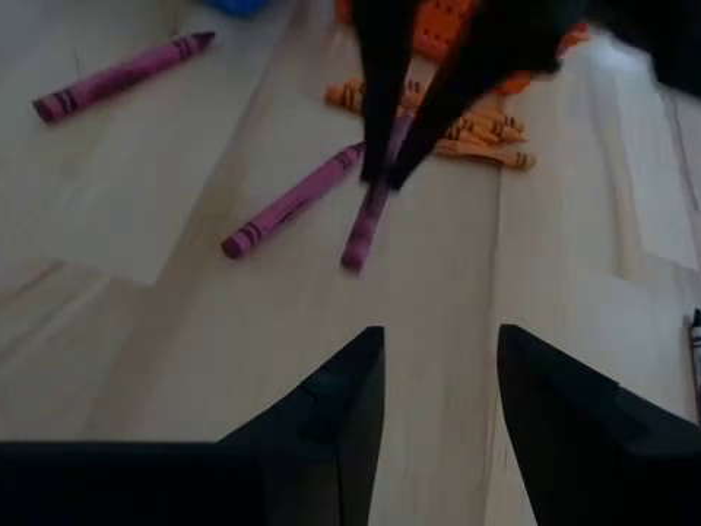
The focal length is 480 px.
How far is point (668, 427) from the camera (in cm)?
6.2
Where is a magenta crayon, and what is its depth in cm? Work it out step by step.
Location: (116, 79)
Edge pixels: (38, 114), (213, 35)
Span in pixels = √((213 − 38)² + (114 − 35)²) = 192 px
Physical span ≈ 9.1 cm
Distance from the camera = focal length × physical span / span in pixels = 480 × 9.1 / 192 = 22.8 cm
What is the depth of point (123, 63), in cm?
21.3
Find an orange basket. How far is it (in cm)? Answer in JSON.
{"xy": [437, 31], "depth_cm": 27.7}
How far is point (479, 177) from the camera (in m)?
0.260
